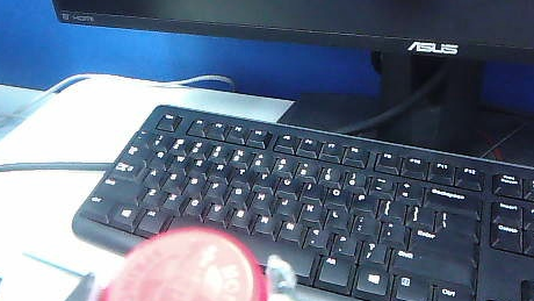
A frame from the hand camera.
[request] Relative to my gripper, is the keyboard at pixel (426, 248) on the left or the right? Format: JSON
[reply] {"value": "right"}
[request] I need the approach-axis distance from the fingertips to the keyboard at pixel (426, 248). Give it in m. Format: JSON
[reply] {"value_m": 0.177}
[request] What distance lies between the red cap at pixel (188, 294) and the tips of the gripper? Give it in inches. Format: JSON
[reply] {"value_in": 0.2}
